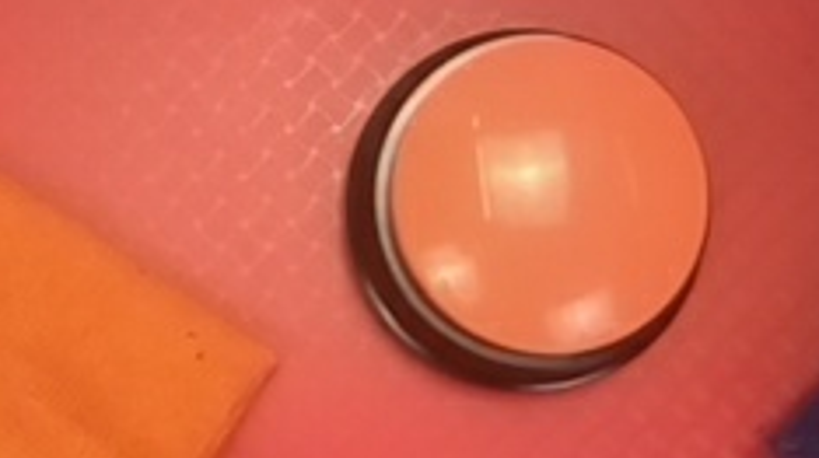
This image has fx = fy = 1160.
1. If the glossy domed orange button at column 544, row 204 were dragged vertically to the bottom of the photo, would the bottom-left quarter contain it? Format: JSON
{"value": "no"}
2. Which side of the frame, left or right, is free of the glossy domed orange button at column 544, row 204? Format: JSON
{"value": "left"}
